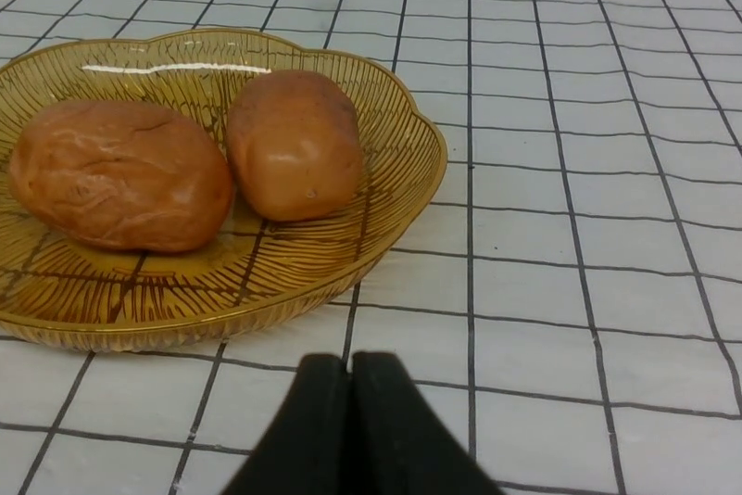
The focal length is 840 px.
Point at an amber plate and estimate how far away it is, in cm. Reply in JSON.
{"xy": [76, 297], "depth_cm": 35.1}
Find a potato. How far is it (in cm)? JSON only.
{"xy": [121, 179], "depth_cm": 33.5}
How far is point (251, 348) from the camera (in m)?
0.33
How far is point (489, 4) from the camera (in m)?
0.62
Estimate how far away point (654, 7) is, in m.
0.62
